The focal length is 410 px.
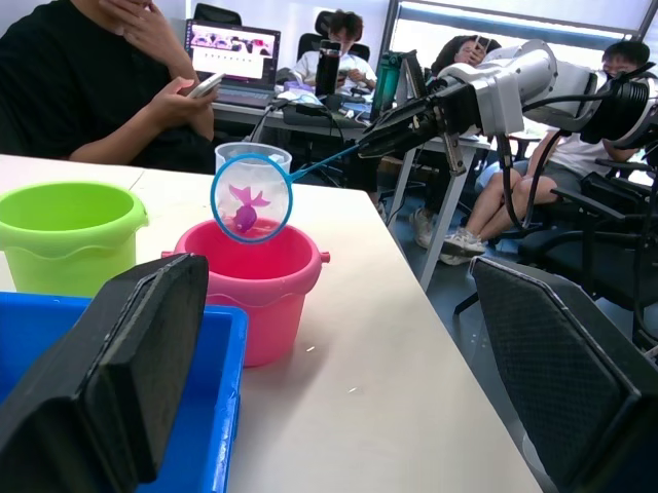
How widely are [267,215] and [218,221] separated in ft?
0.127

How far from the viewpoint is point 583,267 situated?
3.804 feet

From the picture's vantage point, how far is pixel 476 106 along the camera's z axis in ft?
1.068

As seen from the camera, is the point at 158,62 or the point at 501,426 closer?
the point at 501,426

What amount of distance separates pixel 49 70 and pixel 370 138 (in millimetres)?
782

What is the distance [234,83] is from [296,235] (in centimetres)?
123.4

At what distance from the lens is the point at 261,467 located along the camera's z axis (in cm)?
23.5

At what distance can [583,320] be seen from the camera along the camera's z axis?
0.066 m

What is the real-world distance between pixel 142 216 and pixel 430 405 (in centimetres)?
26.7

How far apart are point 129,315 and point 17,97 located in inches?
38.69

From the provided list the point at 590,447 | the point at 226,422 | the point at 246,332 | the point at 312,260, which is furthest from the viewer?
the point at 312,260

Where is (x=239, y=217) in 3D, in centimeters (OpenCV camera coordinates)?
(-6.8, -2.2, 30.9)

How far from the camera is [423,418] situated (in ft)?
0.947

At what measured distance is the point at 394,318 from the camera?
1.283ft

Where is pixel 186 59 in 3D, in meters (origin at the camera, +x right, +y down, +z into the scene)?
(-0.324, -0.426, 0.915)

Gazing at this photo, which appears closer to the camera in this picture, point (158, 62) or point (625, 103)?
point (625, 103)

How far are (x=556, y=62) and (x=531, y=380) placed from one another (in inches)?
14.98

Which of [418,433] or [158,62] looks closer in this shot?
[418,433]

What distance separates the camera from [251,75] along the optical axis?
1.366 meters

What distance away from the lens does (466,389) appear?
1.054 feet

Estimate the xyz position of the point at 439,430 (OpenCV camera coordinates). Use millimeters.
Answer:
(78, 131, 281)

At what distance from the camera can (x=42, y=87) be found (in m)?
0.796

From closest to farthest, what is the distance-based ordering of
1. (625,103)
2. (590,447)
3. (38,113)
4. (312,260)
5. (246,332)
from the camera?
1. (590,447)
2. (246,332)
3. (312,260)
4. (625,103)
5. (38,113)
